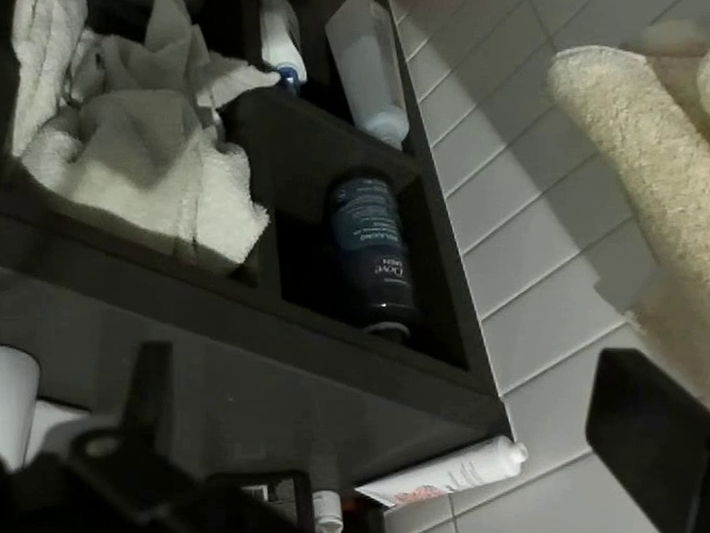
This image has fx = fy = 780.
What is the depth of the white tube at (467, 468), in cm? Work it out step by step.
Actual size ≈ 12.9 cm
Opposite edges: (375, 500), (526, 449)
Size in pixels = √((526 - 375)² + (500 - 449)²) = 159 px
Distance from the camera = focal length · actual size / size in pixels = 780 · 12.9 / 159 = 63.3 cm
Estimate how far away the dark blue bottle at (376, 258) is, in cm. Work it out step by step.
Actual size ≈ 6.9 cm
Opposite edges: (335, 266), (408, 252)
Size in pixels = √((408 - 335)² + (266 - 252)²) = 74 px
Distance from the camera = focal length · actual size / size in pixels = 780 · 6.9 / 74 = 72.7 cm
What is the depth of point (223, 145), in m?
0.596
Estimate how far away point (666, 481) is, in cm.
13.4
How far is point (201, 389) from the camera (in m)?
0.499
